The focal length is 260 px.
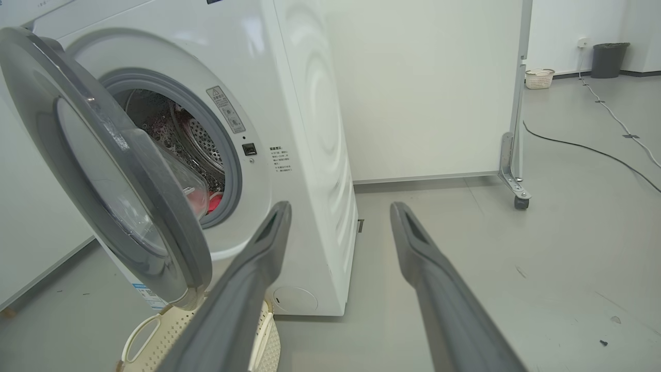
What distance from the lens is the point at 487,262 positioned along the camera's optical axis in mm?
715

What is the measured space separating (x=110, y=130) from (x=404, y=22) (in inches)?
32.91

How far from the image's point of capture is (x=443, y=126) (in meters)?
0.916

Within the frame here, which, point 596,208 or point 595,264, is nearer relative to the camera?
point 595,264

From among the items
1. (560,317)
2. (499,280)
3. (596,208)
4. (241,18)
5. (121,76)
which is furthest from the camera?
(596,208)

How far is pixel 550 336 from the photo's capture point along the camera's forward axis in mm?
514

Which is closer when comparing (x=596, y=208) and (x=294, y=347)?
(x=294, y=347)

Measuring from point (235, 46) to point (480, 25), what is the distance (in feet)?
2.494

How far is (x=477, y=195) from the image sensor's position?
3.295ft

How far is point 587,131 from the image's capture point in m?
1.286

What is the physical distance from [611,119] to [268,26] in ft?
6.460

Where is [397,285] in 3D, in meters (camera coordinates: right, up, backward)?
(0.186, -0.223, -0.705)

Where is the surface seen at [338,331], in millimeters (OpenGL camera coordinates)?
(21, -308, -620)

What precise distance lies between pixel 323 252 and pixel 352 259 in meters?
0.285

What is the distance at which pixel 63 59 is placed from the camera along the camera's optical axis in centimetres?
23.4

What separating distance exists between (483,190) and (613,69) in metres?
2.145

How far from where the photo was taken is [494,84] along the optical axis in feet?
2.679

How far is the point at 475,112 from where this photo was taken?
87.4 cm

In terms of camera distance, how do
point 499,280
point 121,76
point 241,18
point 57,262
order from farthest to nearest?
point 57,262, point 499,280, point 121,76, point 241,18

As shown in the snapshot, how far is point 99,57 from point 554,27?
2.999 meters

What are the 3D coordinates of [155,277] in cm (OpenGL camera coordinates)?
(-34.2, -14.3, -49.9)

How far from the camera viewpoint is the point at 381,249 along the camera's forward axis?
0.845 metres

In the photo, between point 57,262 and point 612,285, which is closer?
point 612,285
